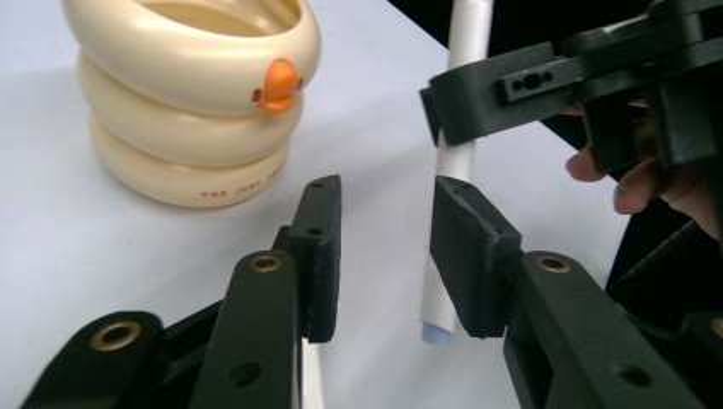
[request] the surface at (459, 351) vs the surface at (82, 241), which is further away
[reply] The surface at (459, 351).
[request] If you measured from the camera, would the surface at (411, 62) or the surface at (653, 161) be closer?
[reply] The surface at (653, 161).
[request] Give the depth of the surface at (60, 31) relative to the camera. Answer in centimetres. A rough figure will do. Don't use digits.
[reply] Twenty-four centimetres.
[request] The surface at (7, 128) and the surface at (127, 101): which one is nearer to the camera?
[reply] The surface at (127, 101).
